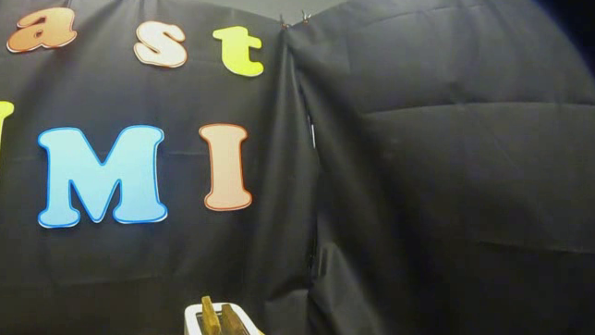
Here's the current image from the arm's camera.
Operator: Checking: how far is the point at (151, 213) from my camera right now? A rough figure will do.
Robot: 77 centimetres
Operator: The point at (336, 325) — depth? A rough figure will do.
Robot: 82 centimetres
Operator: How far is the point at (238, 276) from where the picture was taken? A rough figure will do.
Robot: 94 centimetres
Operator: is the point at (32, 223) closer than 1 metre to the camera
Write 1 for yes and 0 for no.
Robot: 1
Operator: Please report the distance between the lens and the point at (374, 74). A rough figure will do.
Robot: 97 centimetres
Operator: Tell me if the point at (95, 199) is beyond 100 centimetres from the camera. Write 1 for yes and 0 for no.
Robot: 0
